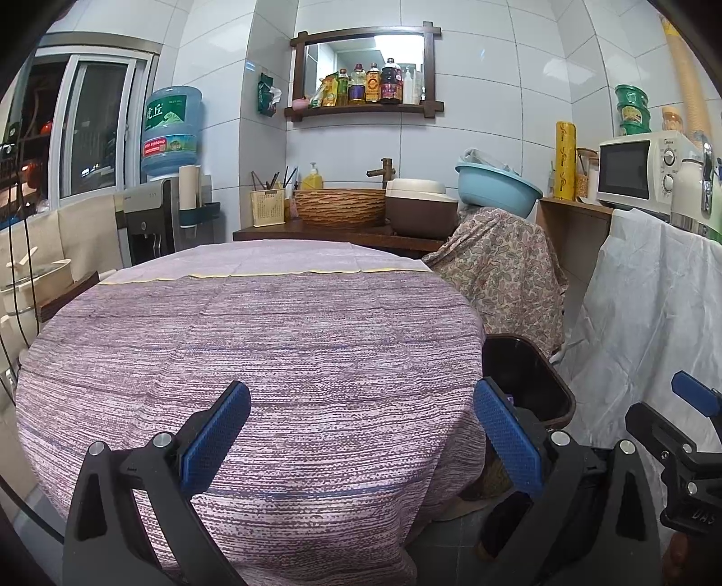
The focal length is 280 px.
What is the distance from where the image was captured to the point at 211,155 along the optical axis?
94.4 cm

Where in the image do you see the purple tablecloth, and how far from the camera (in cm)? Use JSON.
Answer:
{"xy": [253, 343], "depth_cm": 28.7}

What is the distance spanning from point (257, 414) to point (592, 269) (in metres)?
1.24

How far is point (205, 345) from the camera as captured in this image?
0.893ft

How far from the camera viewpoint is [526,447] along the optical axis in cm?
6.5

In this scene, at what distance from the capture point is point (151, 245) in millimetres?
868

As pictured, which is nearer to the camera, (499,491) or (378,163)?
(499,491)

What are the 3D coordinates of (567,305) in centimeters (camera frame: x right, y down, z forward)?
(95.9, 1.4, 103.6)

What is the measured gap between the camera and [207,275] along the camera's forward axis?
1.560 feet

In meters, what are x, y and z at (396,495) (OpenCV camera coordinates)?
(0.022, 0.124, 0.146)

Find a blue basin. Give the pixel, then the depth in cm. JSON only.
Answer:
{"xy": [497, 185], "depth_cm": 79.3}

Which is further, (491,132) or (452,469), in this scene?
(491,132)

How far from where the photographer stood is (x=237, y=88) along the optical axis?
2.631 ft

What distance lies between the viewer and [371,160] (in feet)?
3.96

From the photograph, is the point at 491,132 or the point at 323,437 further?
the point at 491,132

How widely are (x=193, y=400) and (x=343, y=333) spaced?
0.581 feet

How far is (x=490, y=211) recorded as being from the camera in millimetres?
793

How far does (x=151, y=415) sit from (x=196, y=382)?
0.191 ft

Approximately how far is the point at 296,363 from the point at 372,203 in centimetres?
79.9

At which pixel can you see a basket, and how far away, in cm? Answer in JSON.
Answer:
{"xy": [339, 208], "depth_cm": 91.2}
